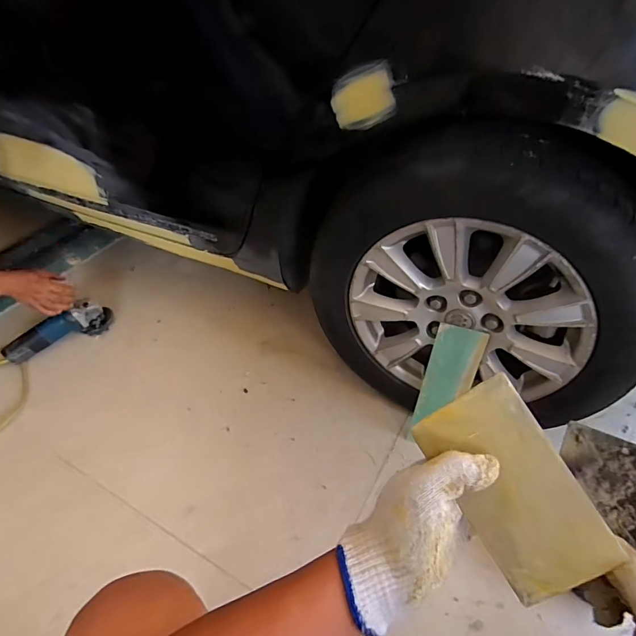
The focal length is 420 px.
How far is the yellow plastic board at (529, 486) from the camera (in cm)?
32.0
